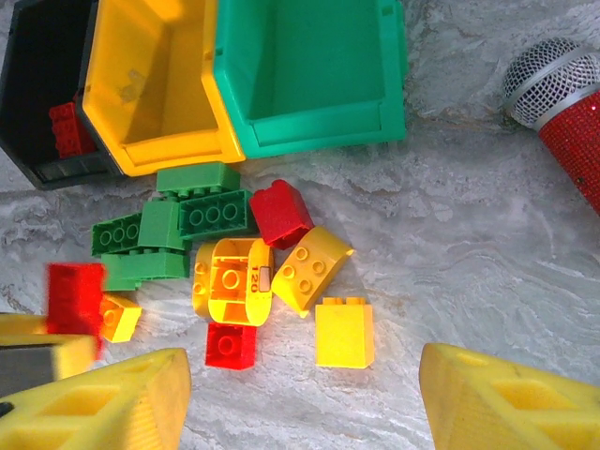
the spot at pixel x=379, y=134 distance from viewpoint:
0.25 m.
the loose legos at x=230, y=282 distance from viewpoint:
0.26 m.
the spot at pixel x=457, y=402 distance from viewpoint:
0.07 m.
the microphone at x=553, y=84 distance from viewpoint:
0.20 m.
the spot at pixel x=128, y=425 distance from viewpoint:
0.06 m.
